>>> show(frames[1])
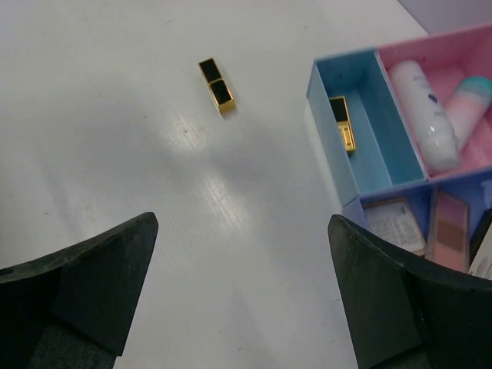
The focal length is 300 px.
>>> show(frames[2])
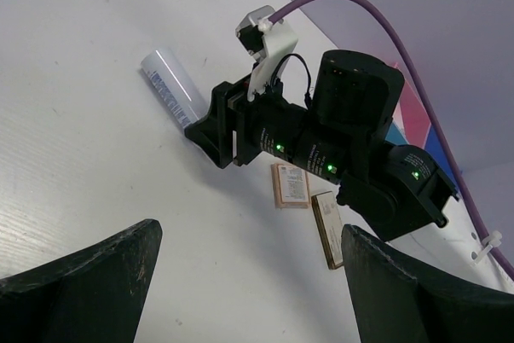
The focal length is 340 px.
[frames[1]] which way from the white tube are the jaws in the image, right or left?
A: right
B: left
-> B: left
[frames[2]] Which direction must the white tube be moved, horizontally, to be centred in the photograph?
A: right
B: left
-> A: right
